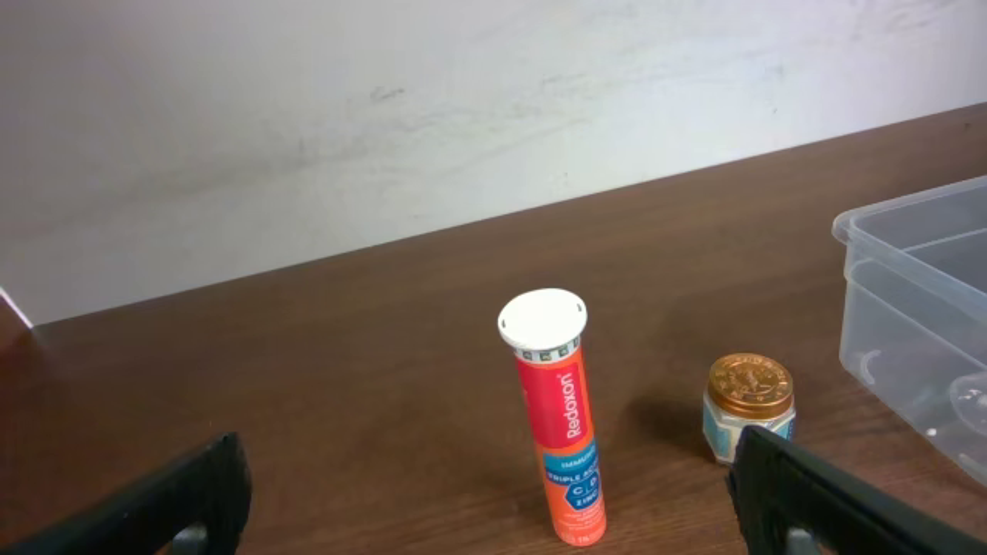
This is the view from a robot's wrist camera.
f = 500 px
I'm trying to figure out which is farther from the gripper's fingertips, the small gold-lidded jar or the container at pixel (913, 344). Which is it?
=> container
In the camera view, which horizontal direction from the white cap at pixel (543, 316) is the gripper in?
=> left
